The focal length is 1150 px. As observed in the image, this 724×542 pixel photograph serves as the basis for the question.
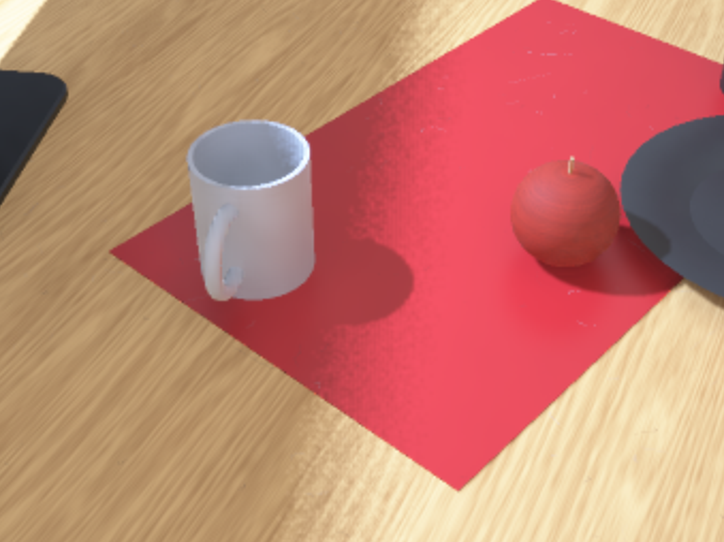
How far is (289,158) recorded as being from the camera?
26.83 inches

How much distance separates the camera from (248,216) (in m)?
0.636

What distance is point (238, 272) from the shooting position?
659 millimetres

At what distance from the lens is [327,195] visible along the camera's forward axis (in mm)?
754

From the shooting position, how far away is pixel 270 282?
670 mm

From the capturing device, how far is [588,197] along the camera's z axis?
657mm
